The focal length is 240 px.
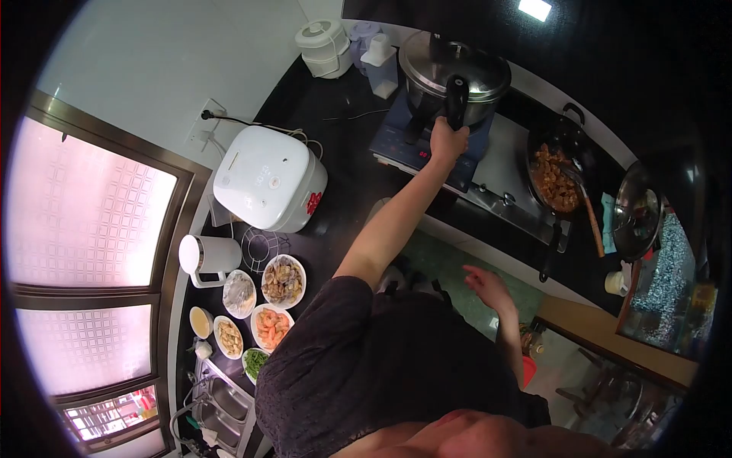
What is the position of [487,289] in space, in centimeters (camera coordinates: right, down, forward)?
(25.4, 13.1, 44.2)

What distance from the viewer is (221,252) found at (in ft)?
2.573

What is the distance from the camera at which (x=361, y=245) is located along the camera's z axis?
39.3 centimetres

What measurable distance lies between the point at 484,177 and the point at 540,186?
8.05 inches

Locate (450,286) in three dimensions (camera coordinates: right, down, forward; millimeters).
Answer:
(544, 392, 1452)

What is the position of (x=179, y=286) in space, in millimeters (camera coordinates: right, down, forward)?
(-808, 251, 739)

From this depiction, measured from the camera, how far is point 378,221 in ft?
1.294

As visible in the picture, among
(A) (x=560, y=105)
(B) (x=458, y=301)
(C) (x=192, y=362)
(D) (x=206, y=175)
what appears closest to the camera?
(A) (x=560, y=105)

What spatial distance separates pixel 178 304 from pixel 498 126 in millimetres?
1515

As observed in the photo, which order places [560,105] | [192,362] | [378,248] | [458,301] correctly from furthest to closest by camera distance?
[458,301]
[192,362]
[560,105]
[378,248]

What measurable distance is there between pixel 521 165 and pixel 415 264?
973 mm

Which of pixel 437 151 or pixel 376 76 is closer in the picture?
pixel 437 151

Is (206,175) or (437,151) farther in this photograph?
(206,175)

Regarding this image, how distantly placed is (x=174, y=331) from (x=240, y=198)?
797 millimetres

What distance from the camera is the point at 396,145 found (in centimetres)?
62.3

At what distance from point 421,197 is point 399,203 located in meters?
0.042

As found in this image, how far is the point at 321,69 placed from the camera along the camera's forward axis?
0.810 metres

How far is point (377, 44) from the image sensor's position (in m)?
0.566

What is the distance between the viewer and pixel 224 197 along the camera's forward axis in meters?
0.646

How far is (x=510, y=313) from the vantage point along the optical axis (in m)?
0.386

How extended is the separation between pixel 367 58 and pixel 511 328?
0.837 meters

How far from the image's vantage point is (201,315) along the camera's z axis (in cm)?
78.1
